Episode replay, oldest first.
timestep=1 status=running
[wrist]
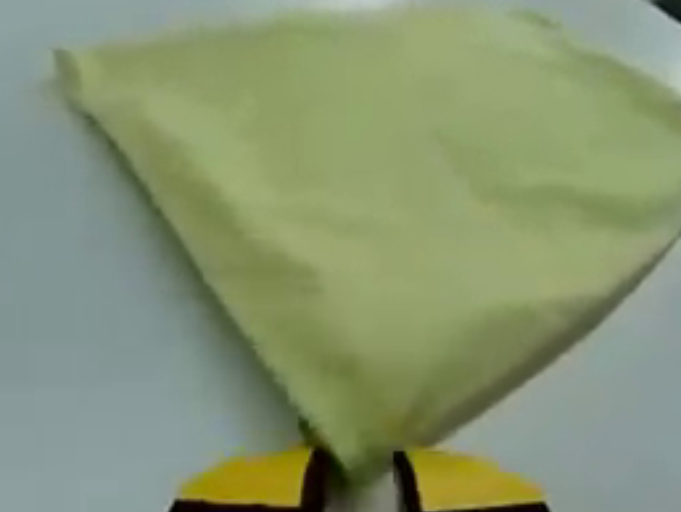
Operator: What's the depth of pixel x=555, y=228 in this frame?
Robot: around 8.2 inches
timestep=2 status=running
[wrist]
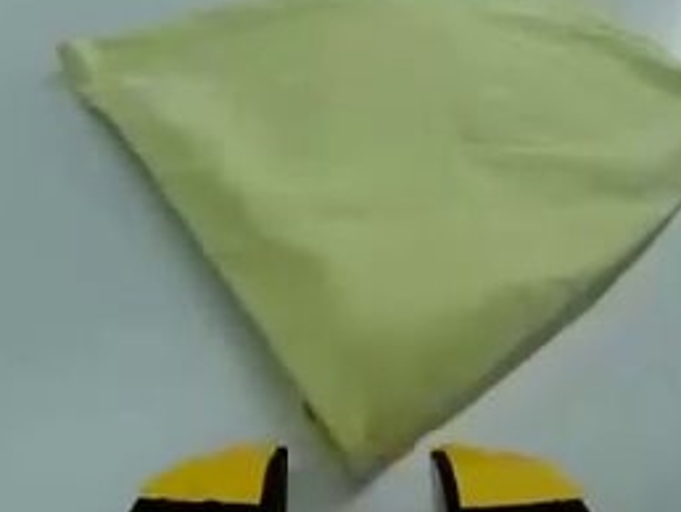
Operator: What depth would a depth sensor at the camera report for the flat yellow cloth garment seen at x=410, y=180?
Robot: around 7.9 inches
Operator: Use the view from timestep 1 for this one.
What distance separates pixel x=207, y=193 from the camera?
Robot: around 6.9 inches
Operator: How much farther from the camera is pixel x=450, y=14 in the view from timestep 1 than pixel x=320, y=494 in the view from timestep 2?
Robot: 8.5 inches
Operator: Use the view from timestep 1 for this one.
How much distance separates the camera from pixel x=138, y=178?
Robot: around 7.2 inches
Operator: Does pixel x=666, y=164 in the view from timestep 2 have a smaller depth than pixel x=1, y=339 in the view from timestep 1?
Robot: nope
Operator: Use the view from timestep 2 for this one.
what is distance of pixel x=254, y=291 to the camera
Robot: around 6.3 inches
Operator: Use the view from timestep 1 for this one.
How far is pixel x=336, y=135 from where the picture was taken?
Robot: around 8.5 inches
